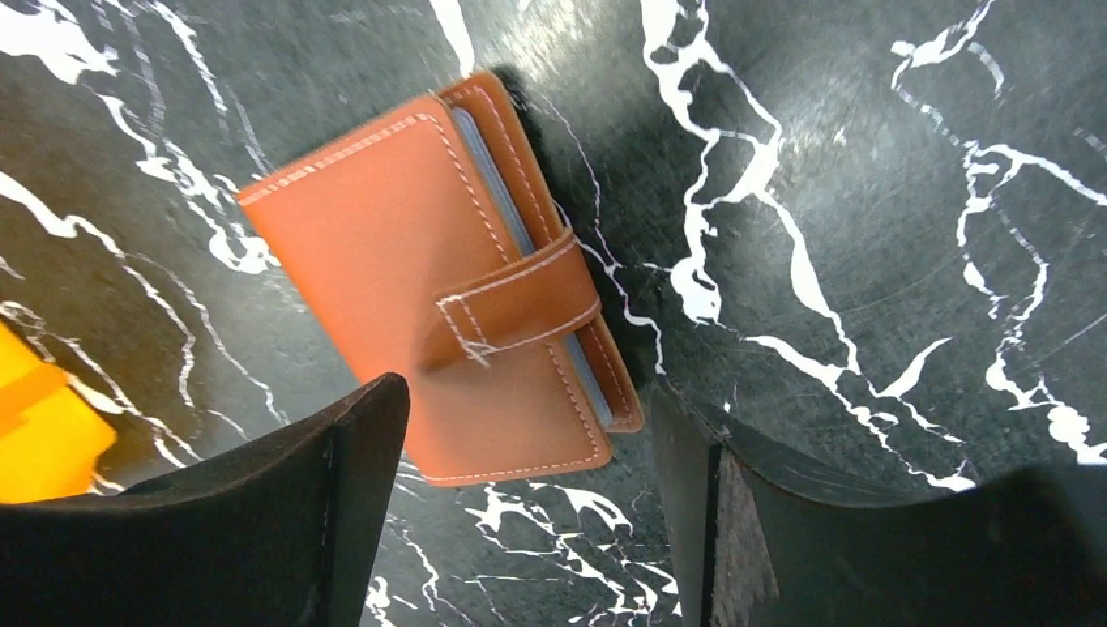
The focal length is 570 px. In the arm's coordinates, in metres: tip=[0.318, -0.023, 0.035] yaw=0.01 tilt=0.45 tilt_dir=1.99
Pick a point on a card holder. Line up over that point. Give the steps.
Card holder: at (454, 301)
Going straight down, the gripper lands at: (524, 386)
Error right in the image: about -0.017 m
Error up in the image: about 0.024 m
Image right, in the arm's axes = (cos(yaw), sin(yaw)) = (cos(0.01), sin(0.01)) = (1.000, 0.010)
Image up, in the arm's axes = (-sin(yaw), cos(yaw)) = (-0.010, 1.000)
Move = error right * image right + error up * image up = -0.017 * (1.000, 0.010) + 0.024 * (-0.010, 1.000) = (-0.017, 0.024) m
Target = tip + move = (0.318, -0.023) + (-0.017, 0.024) = (0.301, 0.001) m
Distance to move = sqrt((-0.017)^2 + 0.024^2) = 0.029 m
Lined up before moving (within 0.02 m)? 0.029 >= 0.02, so no
